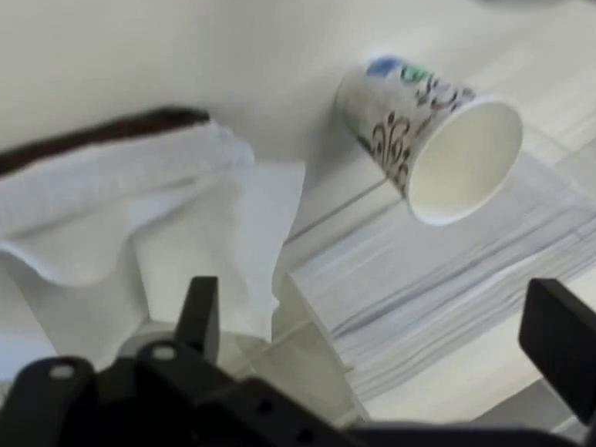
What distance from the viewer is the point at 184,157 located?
11.97 inches

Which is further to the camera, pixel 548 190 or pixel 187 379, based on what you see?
pixel 548 190

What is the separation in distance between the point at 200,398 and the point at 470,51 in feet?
1.41

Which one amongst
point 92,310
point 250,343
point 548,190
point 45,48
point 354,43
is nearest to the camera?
point 45,48

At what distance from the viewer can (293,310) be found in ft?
1.75

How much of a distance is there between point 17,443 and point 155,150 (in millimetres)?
232

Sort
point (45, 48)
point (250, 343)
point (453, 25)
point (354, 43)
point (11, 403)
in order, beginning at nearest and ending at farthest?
1. point (11, 403)
2. point (45, 48)
3. point (354, 43)
4. point (453, 25)
5. point (250, 343)

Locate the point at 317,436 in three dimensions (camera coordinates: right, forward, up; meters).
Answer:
(0.003, 0.083, -0.032)

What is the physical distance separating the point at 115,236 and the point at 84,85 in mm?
106

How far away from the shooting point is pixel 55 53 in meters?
0.32

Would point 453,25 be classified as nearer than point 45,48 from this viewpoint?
No

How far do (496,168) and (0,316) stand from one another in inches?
12.50

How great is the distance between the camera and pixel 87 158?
28.7cm

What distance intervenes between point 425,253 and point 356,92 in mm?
142

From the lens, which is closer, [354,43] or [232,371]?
[354,43]

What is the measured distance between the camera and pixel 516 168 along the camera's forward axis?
496 millimetres

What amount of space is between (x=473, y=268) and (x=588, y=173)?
0.422ft

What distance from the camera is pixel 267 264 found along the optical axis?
1.100 ft

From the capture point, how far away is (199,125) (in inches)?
13.05

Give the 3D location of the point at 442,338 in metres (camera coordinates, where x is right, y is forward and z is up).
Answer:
(0.098, 0.392, -0.079)

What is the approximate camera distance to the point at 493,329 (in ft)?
1.27

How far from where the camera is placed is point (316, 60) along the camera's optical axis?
399 millimetres

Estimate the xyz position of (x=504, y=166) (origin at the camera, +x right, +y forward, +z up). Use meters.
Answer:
(0.136, 0.386, 0.037)
